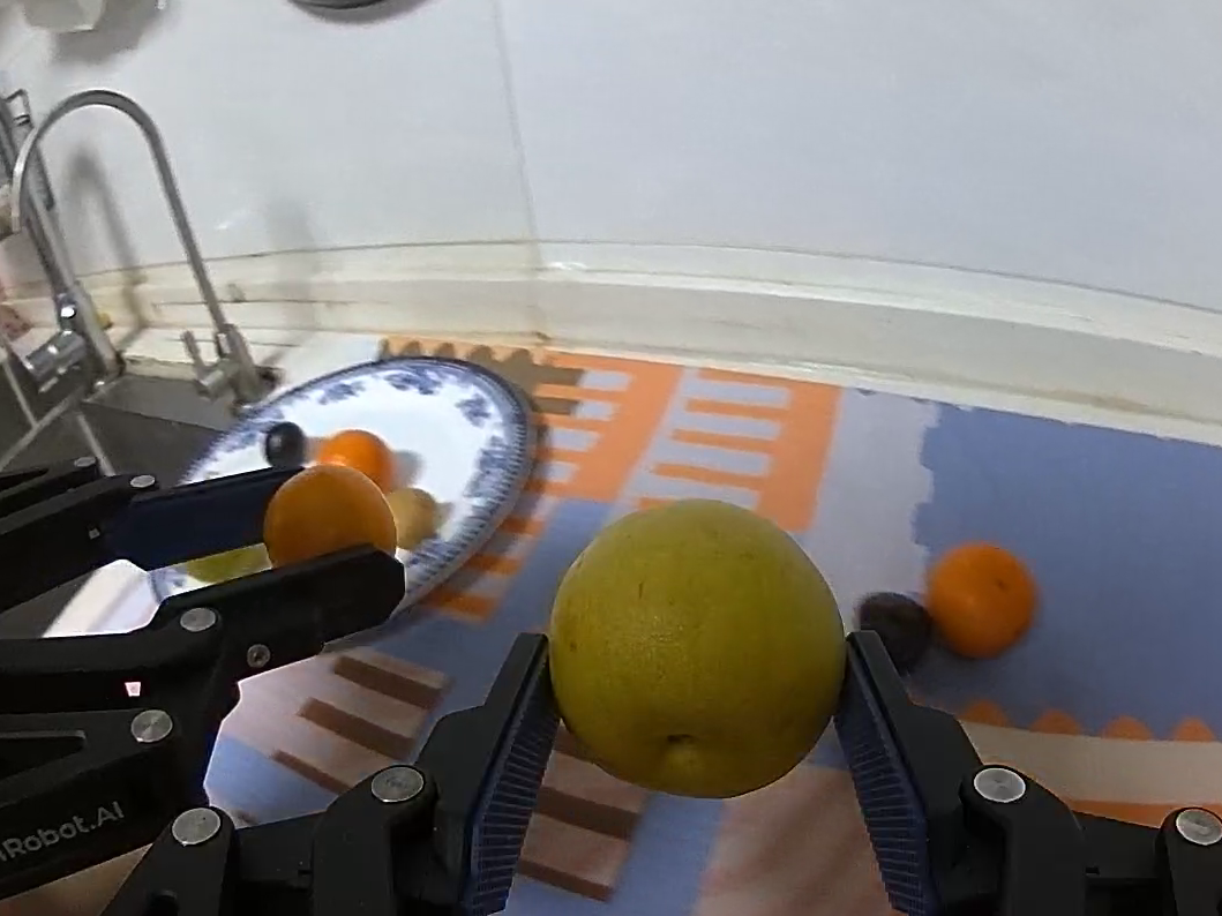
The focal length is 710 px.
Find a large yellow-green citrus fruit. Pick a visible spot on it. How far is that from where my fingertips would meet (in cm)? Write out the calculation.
Where the fingertips would meet: pixel (702, 652), depth ≈ 12.9 cm
Large yellow-green citrus fruit: pixel (698, 647), depth ≈ 9.3 cm
Forward = object depth − fingertip depth = 9.3 − 12.9 = -3.6 cm
Right of the fingertips ≈ -0.1 cm
Down from the fingertips ≈ -1.1 cm
Distance = √(forward² + right² + down²) = √((-3.6)² + (-0.1)² + (-1.1)²) = 3.8 cm
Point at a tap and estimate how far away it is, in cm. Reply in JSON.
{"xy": [171, 190], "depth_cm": 34.2}
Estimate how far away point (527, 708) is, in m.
0.097
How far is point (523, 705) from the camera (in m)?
0.097
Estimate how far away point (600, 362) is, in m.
0.398
